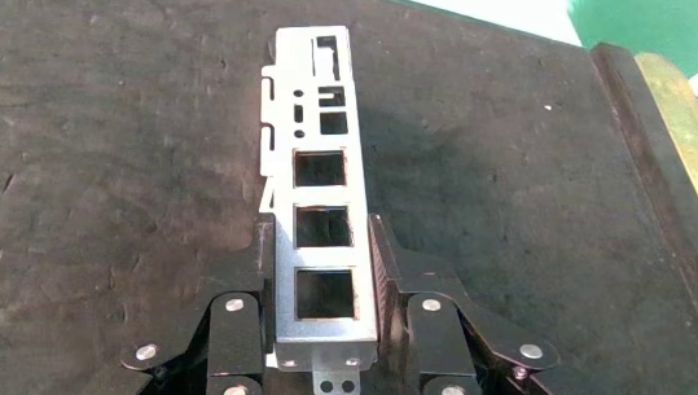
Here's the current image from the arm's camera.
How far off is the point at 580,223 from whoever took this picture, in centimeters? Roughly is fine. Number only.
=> 27
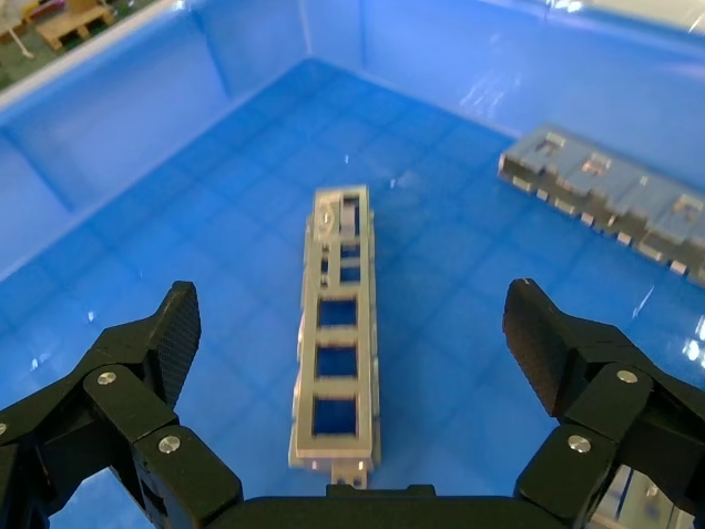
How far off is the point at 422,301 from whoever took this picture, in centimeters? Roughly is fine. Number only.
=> 22
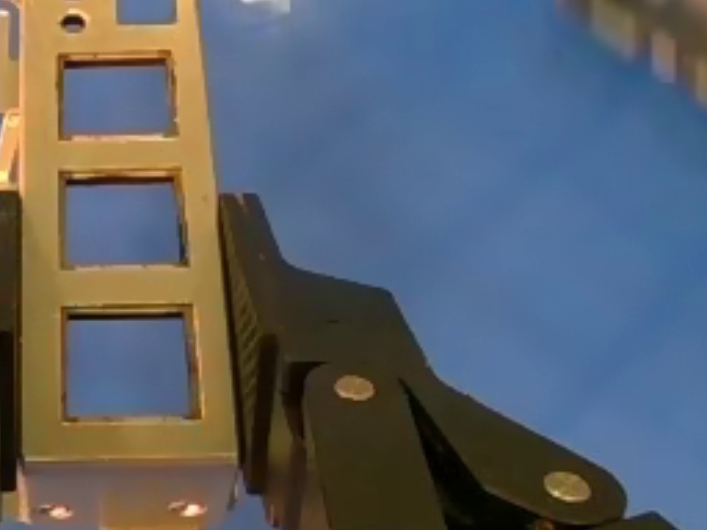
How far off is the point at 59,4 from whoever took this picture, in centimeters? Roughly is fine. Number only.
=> 18
